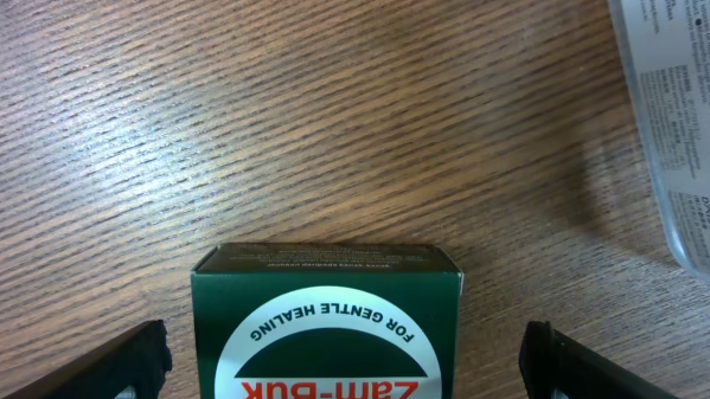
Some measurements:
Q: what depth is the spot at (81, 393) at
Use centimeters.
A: 6.4 centimeters or so.
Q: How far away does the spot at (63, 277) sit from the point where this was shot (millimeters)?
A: That's 114 millimeters.
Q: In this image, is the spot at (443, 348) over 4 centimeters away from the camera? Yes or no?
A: yes
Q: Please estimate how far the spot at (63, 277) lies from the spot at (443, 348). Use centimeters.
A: The distance is about 11.3 centimeters.
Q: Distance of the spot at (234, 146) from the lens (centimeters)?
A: About 10.9 centimeters.
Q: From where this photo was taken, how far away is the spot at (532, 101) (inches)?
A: Approximately 4.2 inches.
